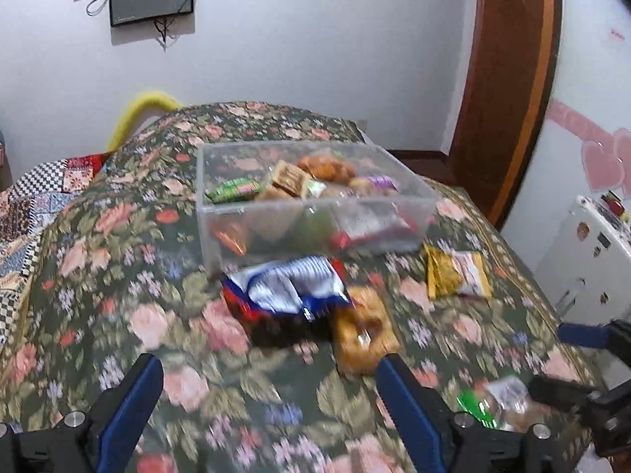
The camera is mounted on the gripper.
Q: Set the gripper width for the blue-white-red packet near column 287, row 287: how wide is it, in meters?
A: 0.043 m
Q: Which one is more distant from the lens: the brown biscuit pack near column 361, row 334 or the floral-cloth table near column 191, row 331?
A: the floral-cloth table
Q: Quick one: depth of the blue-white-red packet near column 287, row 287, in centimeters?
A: 22.3 cm
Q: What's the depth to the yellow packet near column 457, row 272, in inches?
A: 11.1 in
